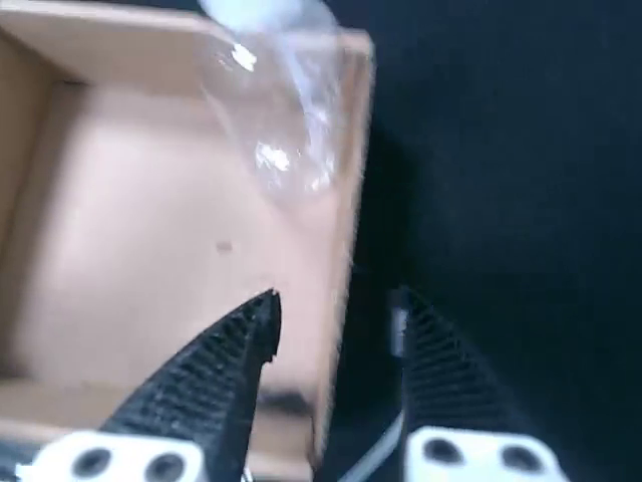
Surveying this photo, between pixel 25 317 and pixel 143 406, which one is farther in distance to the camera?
pixel 25 317

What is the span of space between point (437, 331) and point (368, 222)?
0.089 metres

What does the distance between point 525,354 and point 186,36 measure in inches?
7.05

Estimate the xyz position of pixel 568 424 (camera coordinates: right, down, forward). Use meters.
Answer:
(0.100, 0.074, 0.180)

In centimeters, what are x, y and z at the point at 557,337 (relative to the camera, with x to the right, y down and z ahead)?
(9.8, 4.1, 18.5)

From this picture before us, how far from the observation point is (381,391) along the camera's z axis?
0.186 m

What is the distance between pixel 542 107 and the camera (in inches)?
7.85

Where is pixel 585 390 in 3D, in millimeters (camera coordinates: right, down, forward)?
(108, 61, 181)

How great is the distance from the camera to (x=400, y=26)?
0.685ft

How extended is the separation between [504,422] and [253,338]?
56mm

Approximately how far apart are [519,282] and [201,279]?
0.133 metres

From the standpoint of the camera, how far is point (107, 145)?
8.14 inches

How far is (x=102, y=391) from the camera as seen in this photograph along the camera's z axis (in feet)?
0.613

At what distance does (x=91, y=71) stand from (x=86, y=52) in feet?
0.055

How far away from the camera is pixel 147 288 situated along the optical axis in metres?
0.196

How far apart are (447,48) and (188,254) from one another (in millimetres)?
148

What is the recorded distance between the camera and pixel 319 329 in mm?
189

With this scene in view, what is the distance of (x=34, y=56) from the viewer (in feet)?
0.644

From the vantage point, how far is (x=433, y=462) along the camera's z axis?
0.075 meters

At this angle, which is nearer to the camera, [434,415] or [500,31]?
[434,415]

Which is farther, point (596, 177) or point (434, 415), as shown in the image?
point (596, 177)
